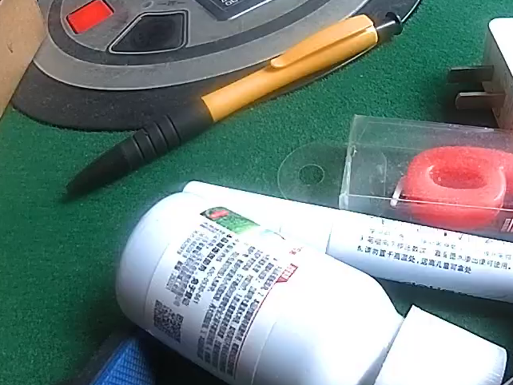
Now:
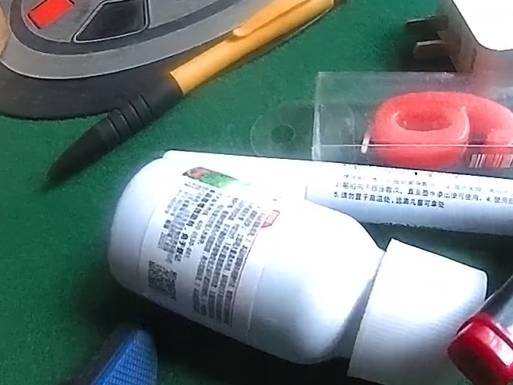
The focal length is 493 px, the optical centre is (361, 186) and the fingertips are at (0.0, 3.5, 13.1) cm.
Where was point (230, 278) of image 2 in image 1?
[238, 331]
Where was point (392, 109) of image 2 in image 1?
[427, 161]
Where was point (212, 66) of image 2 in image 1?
[246, 95]
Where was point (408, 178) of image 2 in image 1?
[437, 239]
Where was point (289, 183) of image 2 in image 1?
[312, 232]
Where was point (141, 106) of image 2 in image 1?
[169, 129]
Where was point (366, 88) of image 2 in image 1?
[402, 135]
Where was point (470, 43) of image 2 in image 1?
out of view
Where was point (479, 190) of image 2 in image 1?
[509, 258]
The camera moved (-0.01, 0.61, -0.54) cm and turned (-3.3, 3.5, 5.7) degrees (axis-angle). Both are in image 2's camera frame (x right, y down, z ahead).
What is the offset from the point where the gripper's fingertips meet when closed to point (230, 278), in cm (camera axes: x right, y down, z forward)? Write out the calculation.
In image 1: (238, 331)
Lens distortion: too large to triangulate
Estimated depth ≈ 8.8 cm
Right of the camera = (x − centre x) × depth / focal length = (230 − 361) × 8.8 / 493 = -2.3 cm
Down from the camera = (y − centre y) × depth / focal length = (278 − 186) × 8.8 / 493 = 1.6 cm
Offset = (right, down, depth) − fingertips = (-2.3, 1.6, 8.8) − (0.0, 3.5, 13.1) = (-2.3, -1.9, -4.3) cm
Between the fingers? no
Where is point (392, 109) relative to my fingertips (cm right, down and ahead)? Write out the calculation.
In image 1: (427, 161)
Lens distortion: small
Without the rotation = (427, 161) rotated by (3.3, -3.5, -5.7) degrees = (393, 128)
Parallax in y = 128 − 109 = 19 px
Pixels from centre = 128 − 186 = -58 px
Depth = (focal length × move down − pixels from centre × move ahead) / parallax = (493 × 0.61 − (-58) × (-0.54)) / 19 = (300.73 − 31.32) / 19 = 269.41 / 19 = 14.2 cm
Right of the camera = (x − centre x) × depth / focal length = (392 − 361) × 14.2 / 493 = 0.9 cm
Down from the camera = (y − centre y) × depth / focal length = (109 − 186) × 14.2 / 493 = -2.2 cm
Offset = (right, down, depth) − fingertips = (0.9, -2.2, 14.2) − (0.0, 3.5, 13.1) = (0.9, -5.7, 1.1) cm
Between the fingers? no
